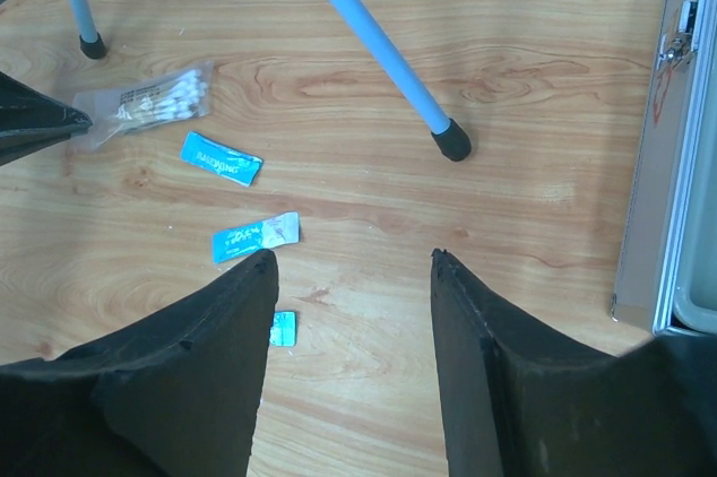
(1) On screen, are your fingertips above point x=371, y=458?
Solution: Yes.
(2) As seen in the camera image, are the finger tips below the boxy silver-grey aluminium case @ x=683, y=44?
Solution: Yes.
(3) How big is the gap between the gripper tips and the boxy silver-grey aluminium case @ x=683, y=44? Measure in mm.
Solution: About 166 millimeters.
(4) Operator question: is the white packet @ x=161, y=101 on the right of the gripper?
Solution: no
